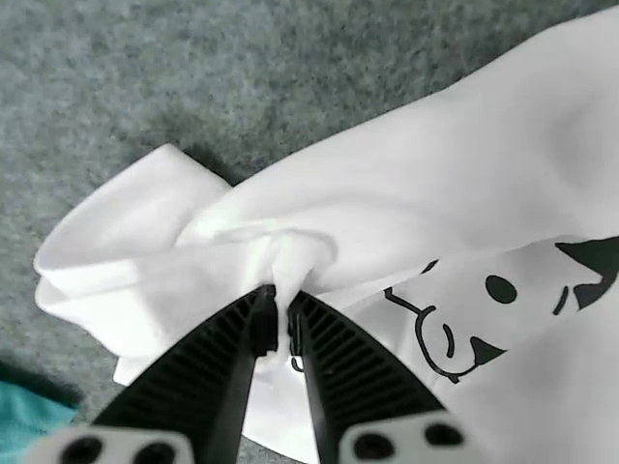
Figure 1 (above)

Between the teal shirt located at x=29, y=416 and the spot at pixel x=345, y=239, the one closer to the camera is the spot at pixel x=345, y=239.
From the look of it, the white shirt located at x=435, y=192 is 5 in from the camera.
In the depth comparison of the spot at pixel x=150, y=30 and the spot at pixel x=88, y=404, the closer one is the spot at pixel x=150, y=30.
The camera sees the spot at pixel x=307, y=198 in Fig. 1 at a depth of 5 in.
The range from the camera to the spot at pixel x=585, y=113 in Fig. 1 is 4 in.
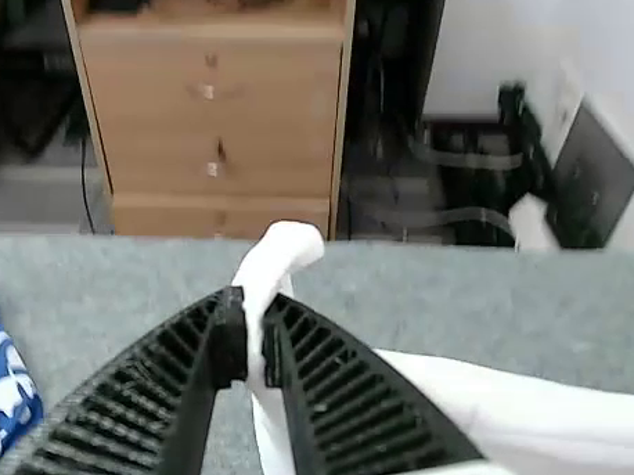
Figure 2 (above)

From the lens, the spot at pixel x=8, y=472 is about 3 in away.
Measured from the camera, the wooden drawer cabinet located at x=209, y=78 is 46 in away.
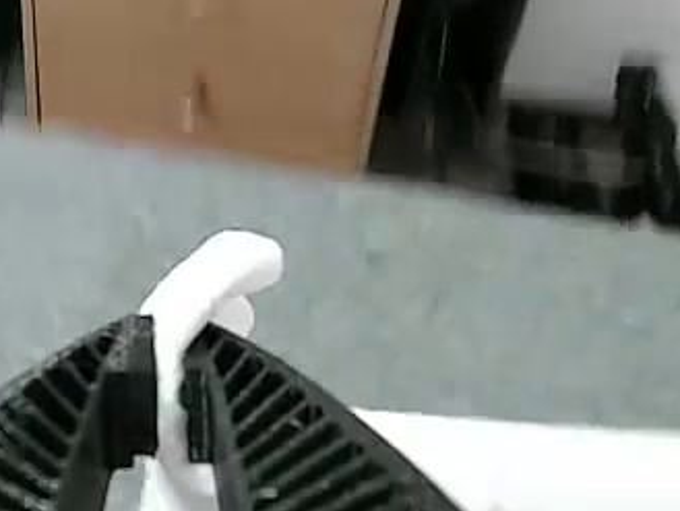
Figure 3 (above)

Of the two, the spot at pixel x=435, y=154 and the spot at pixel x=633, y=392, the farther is the spot at pixel x=435, y=154.
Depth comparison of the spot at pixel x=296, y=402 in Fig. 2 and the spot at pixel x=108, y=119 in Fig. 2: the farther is the spot at pixel x=108, y=119 in Fig. 2.
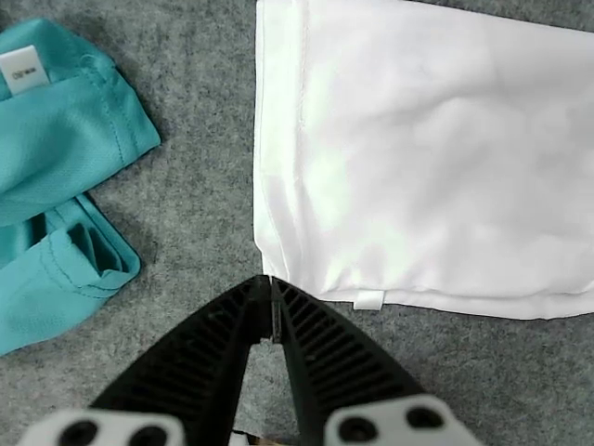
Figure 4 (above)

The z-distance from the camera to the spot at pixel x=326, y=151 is 8 in.
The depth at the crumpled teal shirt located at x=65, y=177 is 8 in.
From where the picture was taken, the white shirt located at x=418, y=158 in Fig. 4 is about 8 in away.
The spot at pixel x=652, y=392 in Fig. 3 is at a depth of 22 in.
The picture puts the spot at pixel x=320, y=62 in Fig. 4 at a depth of 8 in.
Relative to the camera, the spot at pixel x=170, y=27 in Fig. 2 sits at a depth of 44 in.
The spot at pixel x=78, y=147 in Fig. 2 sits 71 in from the camera.
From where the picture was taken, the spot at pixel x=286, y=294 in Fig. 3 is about 22 in away.
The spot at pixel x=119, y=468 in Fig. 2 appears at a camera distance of 3 in.
